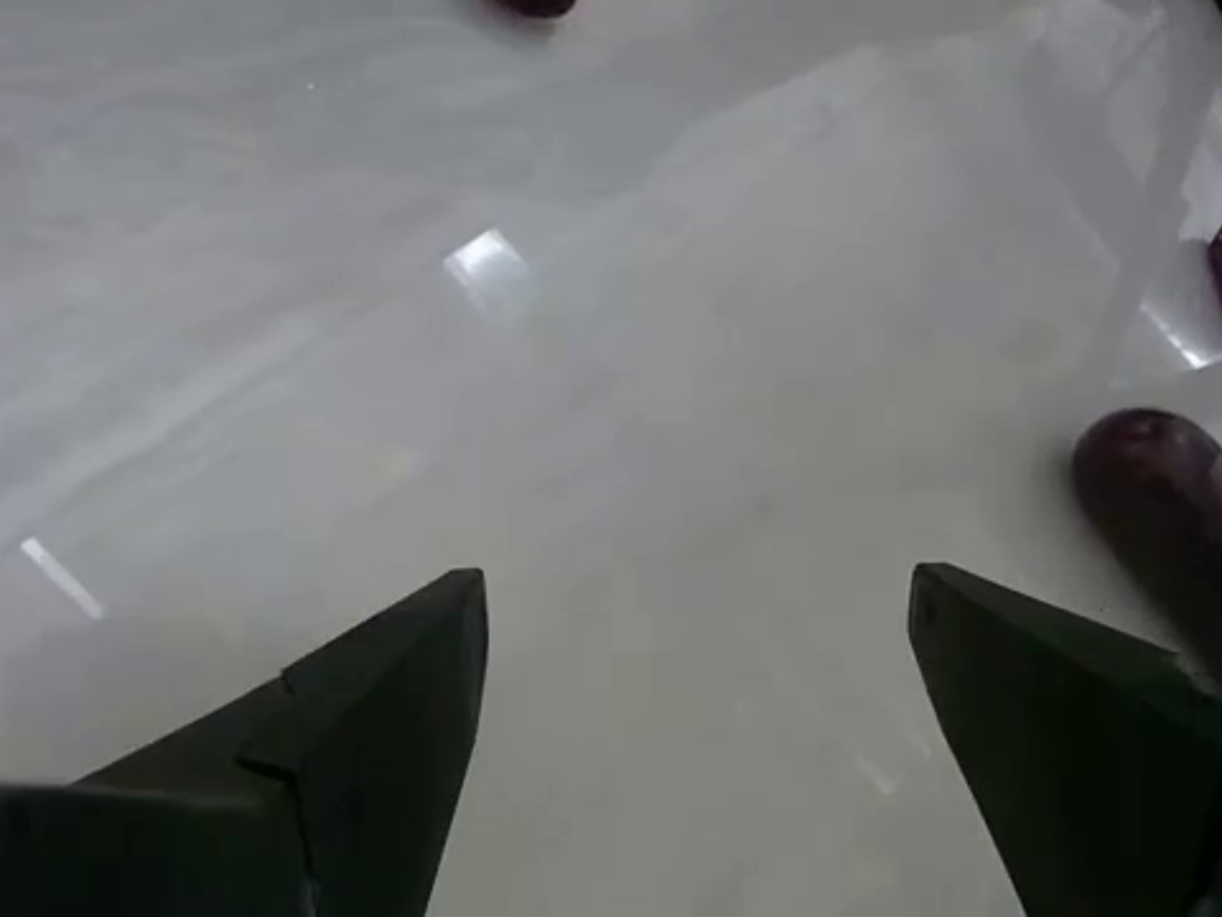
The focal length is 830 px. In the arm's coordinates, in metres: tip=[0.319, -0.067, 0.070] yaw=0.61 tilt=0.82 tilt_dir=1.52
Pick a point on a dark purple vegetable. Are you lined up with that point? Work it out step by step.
Dark purple vegetable: at (1162, 495)
Going straight down, the gripper lands at: (472, 640)
Error right in the image ≈ 0.211 m
Error up in the image ≈ 0.049 m
Image right, in the arm's axes = (cos(yaw), sin(yaw)) = (cos(0.61), sin(0.61)) = (0.820, 0.573)
Image up, in the arm's axes = (-sin(yaw), cos(yaw)) = (-0.573, 0.820)
Move = error right · image right + error up · image up = 0.211 · (0.820, 0.573) + 0.049 · (-0.573, 0.820) = (0.145, 0.161) m
New position = tip + move = (0.319, -0.067) + (0.145, 0.161) = (0.464, 0.094) m
Length of the move = √(0.145² + 0.161²) = 0.217 m
Lined up (within 0.02 m)? 0.217 ≥ 0.02, so no
